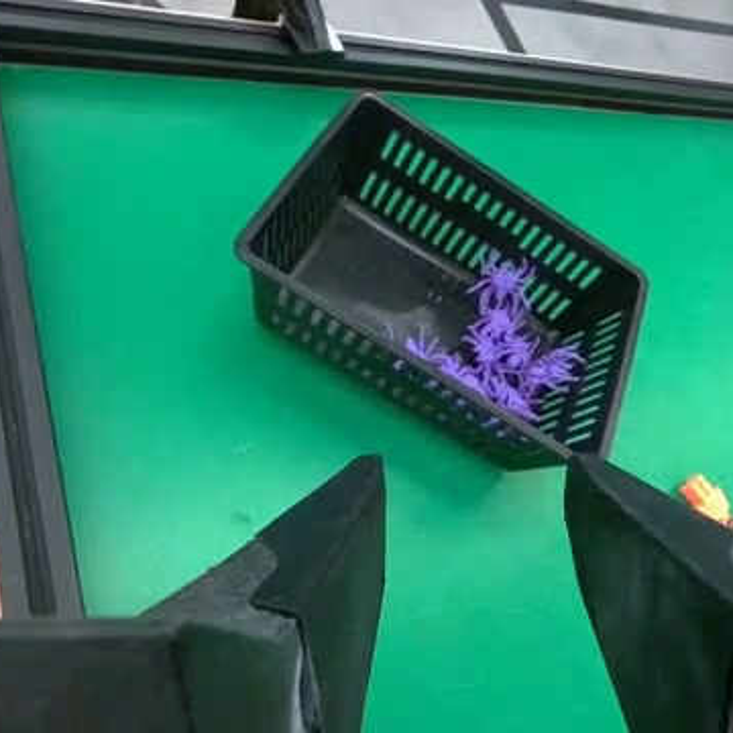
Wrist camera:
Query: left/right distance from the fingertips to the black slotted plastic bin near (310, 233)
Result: Left by 2.2 inches
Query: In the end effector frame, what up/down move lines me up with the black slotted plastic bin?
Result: Up by 0.6 inches
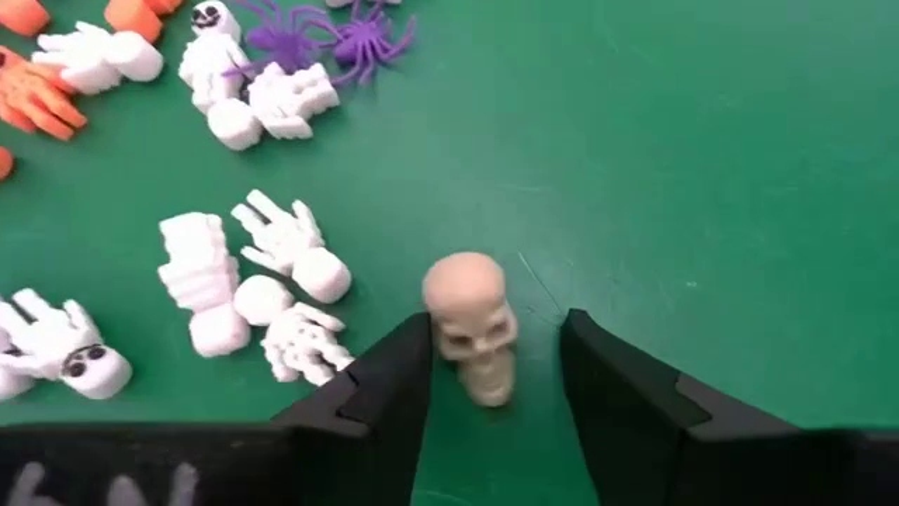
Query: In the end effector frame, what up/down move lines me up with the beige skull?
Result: Up by 0.3 inches
